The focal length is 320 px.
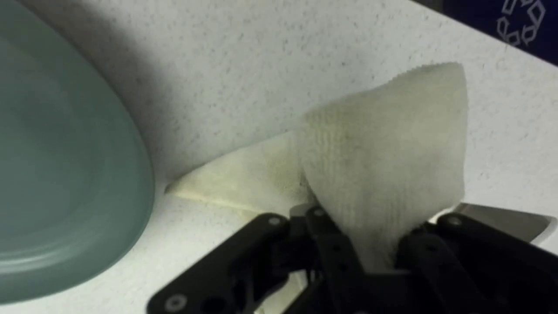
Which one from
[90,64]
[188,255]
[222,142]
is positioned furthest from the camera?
[188,255]

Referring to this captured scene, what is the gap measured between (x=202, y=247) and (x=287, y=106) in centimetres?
16.9

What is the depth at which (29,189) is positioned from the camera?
0.732 feet

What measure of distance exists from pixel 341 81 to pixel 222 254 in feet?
0.542

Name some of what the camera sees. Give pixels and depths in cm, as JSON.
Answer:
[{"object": "towel", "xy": [388, 144], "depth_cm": 12.5}, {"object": "plate", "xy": [65, 152], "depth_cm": 21.2}]

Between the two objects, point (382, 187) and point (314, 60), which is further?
point (314, 60)

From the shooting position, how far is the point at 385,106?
129 mm

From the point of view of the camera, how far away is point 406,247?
0.335 feet

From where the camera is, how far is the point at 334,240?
0.333ft

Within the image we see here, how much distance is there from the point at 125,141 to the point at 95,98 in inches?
1.27

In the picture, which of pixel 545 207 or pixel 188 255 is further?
pixel 545 207

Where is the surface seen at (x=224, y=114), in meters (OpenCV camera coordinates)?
(-0.039, -0.031, 0.224)

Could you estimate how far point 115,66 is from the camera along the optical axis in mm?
187

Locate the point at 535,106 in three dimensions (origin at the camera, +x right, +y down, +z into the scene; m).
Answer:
(0.233, -0.047, 0.292)

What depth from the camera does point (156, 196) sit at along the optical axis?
10.23 inches

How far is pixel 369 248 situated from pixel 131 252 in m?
0.251

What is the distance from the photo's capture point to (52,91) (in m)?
0.187

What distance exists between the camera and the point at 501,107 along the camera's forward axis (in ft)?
0.927
